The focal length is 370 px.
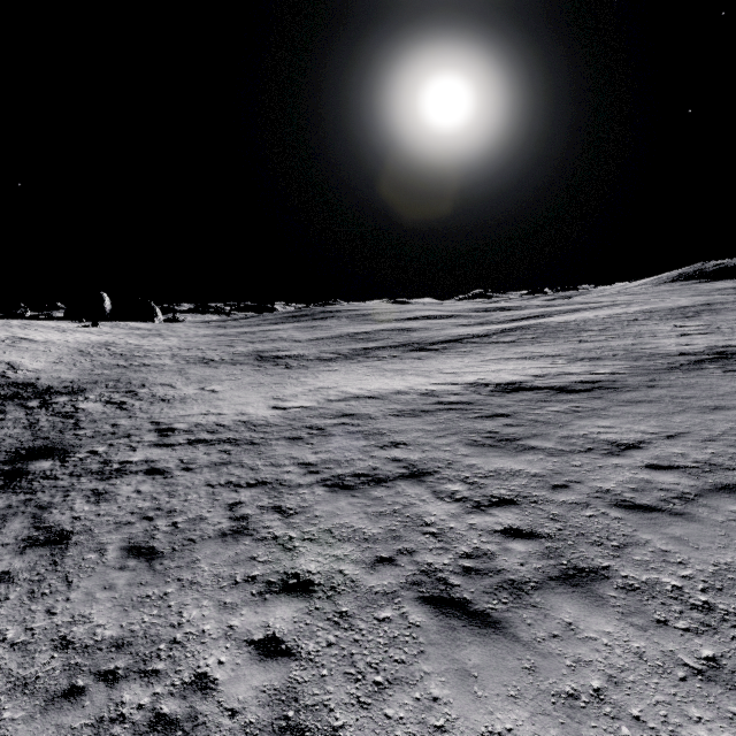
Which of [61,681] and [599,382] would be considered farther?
[599,382]

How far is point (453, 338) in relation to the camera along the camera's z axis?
34.6m

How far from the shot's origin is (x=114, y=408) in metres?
19.6

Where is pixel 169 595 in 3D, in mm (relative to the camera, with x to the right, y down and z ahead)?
(-3074, 3520, 5703)

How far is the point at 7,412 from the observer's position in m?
20.5

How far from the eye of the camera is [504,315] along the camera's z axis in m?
58.1

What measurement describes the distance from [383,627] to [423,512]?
270 cm

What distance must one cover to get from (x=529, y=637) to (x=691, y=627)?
6.00ft

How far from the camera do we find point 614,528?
6.08m

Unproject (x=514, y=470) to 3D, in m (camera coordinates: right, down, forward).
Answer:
(3.41, 2.39, 8.55)

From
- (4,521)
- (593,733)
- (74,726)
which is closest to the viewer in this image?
(593,733)

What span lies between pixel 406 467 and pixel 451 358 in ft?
58.4

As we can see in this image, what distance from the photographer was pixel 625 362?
17.6m

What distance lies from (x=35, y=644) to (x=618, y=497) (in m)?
9.61

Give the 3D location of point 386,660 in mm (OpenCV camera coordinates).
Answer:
(220, 3389, 4262)

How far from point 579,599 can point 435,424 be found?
25.7 feet

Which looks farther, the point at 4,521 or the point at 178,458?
the point at 178,458

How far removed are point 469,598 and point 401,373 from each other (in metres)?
18.5

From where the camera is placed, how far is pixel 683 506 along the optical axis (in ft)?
21.2

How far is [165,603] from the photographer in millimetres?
5543

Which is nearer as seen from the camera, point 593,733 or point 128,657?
point 593,733

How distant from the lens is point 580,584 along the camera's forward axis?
16.5ft

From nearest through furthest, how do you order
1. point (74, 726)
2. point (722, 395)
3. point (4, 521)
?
point (74, 726) → point (4, 521) → point (722, 395)
